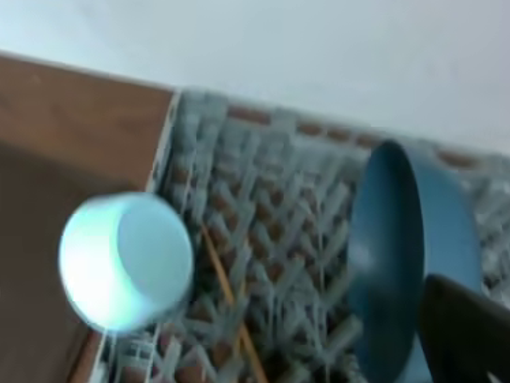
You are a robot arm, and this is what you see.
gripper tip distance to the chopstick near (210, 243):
42.1 centimetres
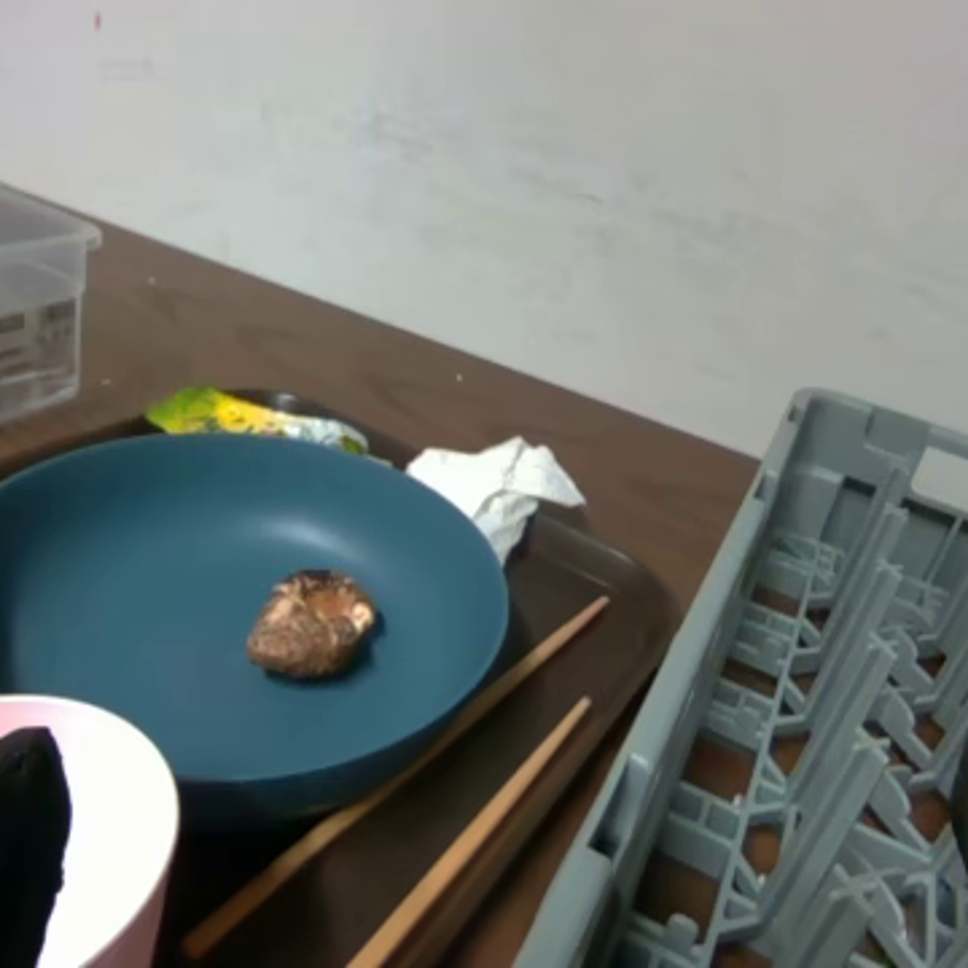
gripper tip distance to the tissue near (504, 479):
36.9 centimetres
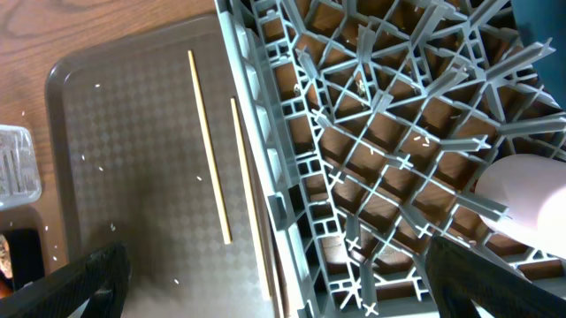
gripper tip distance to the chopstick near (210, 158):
27.1 centimetres
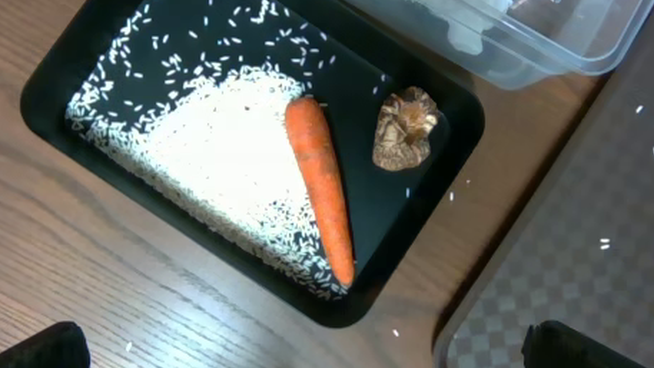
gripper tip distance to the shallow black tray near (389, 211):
25.8 centimetres
